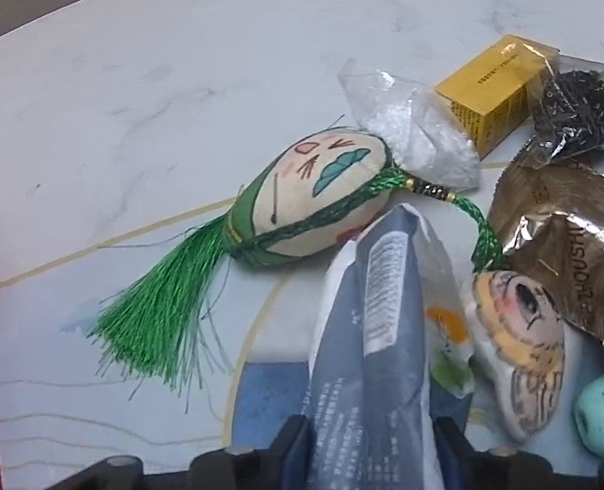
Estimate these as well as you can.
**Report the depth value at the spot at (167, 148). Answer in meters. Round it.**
Its depth is about 0.28 m.

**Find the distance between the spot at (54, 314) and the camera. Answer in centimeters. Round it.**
Roughly 23 cm from the viewpoint.

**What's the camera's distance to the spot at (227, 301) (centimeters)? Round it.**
Roughly 22 cm from the viewpoint.

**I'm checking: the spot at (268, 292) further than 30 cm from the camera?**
Nope.

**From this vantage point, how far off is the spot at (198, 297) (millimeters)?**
Close to 223 mm.

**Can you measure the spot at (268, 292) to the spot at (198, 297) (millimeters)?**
They're about 30 mm apart.

